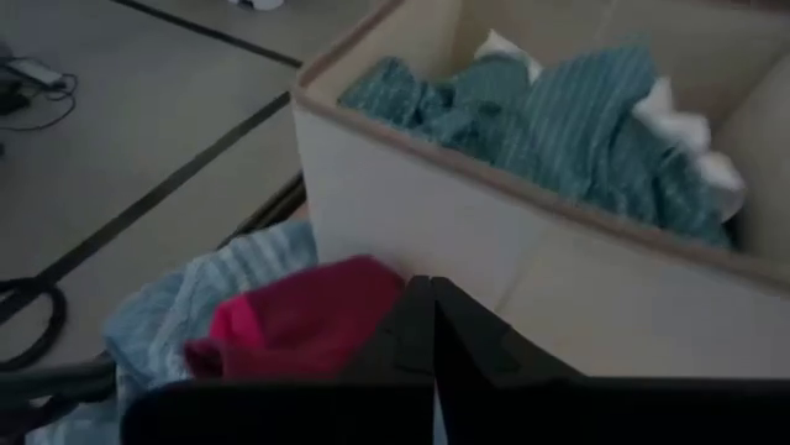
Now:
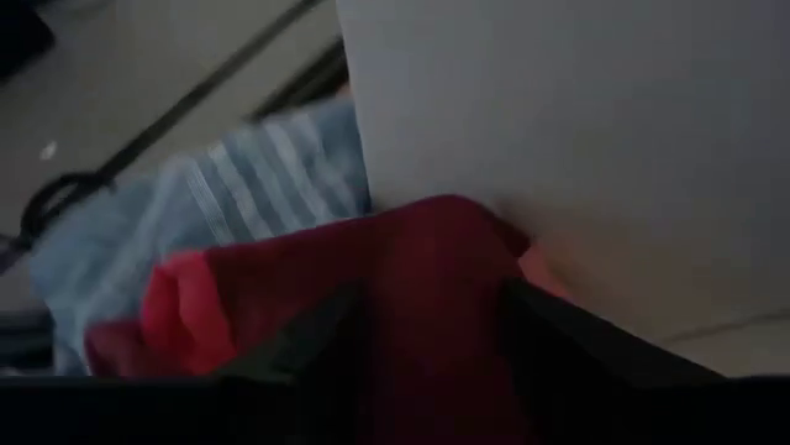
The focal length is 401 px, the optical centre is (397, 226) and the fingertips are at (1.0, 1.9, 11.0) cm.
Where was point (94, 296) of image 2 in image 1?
[156, 340]
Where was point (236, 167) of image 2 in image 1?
[238, 261]
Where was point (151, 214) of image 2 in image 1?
[184, 292]
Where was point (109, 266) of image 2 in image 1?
[162, 323]
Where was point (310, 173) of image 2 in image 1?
[284, 265]
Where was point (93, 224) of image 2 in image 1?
[147, 300]
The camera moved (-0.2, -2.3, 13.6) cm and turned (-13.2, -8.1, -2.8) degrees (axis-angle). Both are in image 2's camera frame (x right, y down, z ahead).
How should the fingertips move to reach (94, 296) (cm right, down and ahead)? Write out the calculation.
Match in image 1: (156, 340)
Lens distortion: small
Without the rotation = (156, 340) rotated by (13.2, 8.1, 2.8) degrees = (231, 231)
Disparity in x = 231 − 94 = 137 px
Pixels from centre = 231 − 397 = -166 px
Depth = (focal length × move right − pixels from centre × move ahead) / disparity = (401 × (-0.2) − (-166) × 13.6) / 137 = (-80.2 − (-2257.6)) / 137 = 2177.4 / 137 = 15.9 cm
Right of the camera ≈ -12.2 cm
Down from the camera ≈ 2.8 cm
From the fingertips = (right, down, depth) − fingertips = (-12.2, 2.8, 15.9) − (1.0, 1.9, 11.0) = (-13.2, 0.9, 4.9) cm
Between the fingers? no
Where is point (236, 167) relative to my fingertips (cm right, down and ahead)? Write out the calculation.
Match in image 1: (238, 261)
Lens distortion: small
Without the rotation = (238, 261) rotated by (13.2, 8.1, 2.8) degrees = (300, 162)
Disparity in x = 300 − 236 = 64 px
Pixels from centre = 300 − 397 = -97 px
Depth = (focal length × move right − pixels from centre × move ahead) / disparity = (401 × (-0.2) − (-97) × 13.6) / 64 = (-80.2 − (-1319.2)) / 64 = 1239 / 64 = 19.4 cm
Right of the camera = (x − centre x) × depth / focal length = (236 − 397) × 19.4 / 401 = -7.8 cm
Down from the camera = (y − centre y) × depth / focal length = (167 − 226) × 19.4 / 401 = -2.9 cm
From the fingertips = (right, down, depth) − fingertips = (-7.8, -2.9, 19.4) − (1.0, 1.9, 11.0) = (-8.8, -4.8, 8.4) cm
Between the fingers? no
